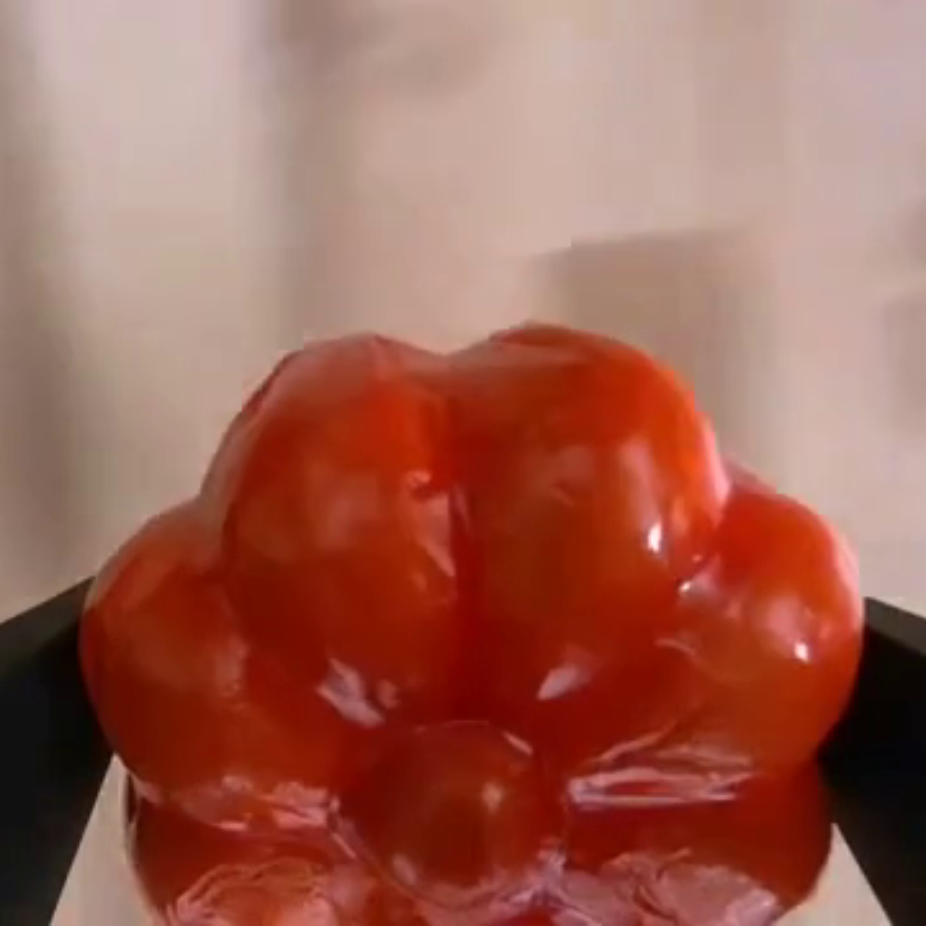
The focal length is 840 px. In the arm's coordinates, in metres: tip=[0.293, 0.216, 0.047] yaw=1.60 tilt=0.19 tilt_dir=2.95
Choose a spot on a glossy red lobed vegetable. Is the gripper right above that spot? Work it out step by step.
Glossy red lobed vegetable: at (472, 592)
Spot straight below the gripper: (460, 610)
Offset right in the image ≈ -0.005 m
Offset up in the image ≈ 0.015 m
Image right, in the arm's axes = (cos(yaw), sin(yaw)) = (cos(1.60), sin(1.60)) = (-0.029, 1.000)
Image up, in the arm's axes = (-sin(yaw), cos(yaw)) = (-1.000, -0.029)
Move = offset right · image right + offset up · image up = -0.005 · (-0.029, 1.000) + 0.015 · (-1.000, -0.029) = (-0.015, -0.005) m
New position = tip + move = (0.293, 0.216) + (-0.015, -0.005) = (0.278, 0.211) m
Distance to move = √((-0.015)² + (-0.005)²) = 0.016 m
Lined up (within 0.02 m)? 0.016 < 0.02, so yes
